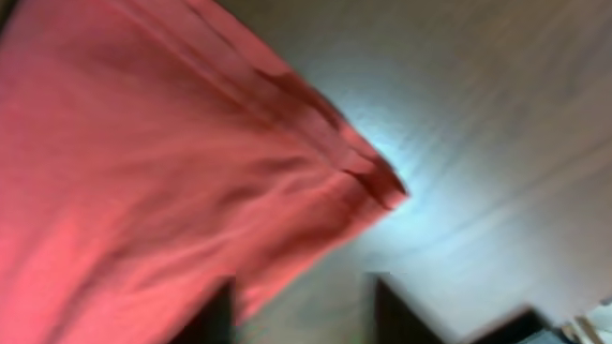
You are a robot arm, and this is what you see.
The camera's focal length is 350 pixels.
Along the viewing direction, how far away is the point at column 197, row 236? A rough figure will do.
From the viewpoint of this photo, the point at column 197, row 236 is 214 mm away.
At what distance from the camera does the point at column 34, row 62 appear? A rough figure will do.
From the lens, the point at column 34, row 62 is about 145 mm away.
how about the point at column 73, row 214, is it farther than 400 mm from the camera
no
